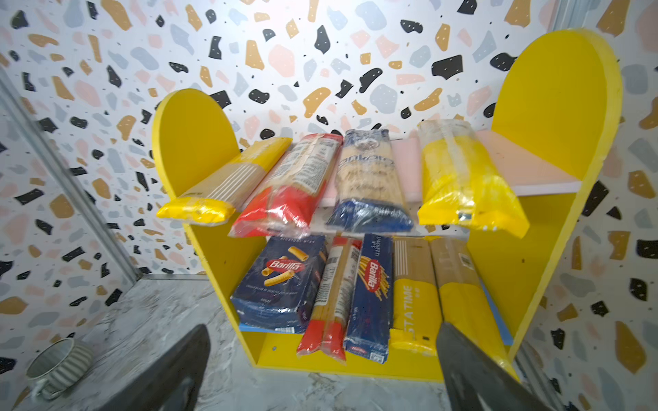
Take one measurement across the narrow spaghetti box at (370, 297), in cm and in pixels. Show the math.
Real size: about 7.1 cm
Edges: (353, 294), (392, 301)
Size in the image = sqrt((392 - 353)^2 + (301 - 294)^2) = 40 px
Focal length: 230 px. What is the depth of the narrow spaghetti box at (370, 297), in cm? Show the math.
Distance from the camera = focal length * real size / size in the image = 230 * 7.1 / 40 = 40.8 cm
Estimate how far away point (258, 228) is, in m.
0.223
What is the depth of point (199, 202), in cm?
26.4
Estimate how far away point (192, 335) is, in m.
0.084
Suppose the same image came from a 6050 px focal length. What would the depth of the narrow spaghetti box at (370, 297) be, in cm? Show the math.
Distance from the camera = focal length * real size / size in the image = 6050 * 7.1 / 40 = 1073.9 cm
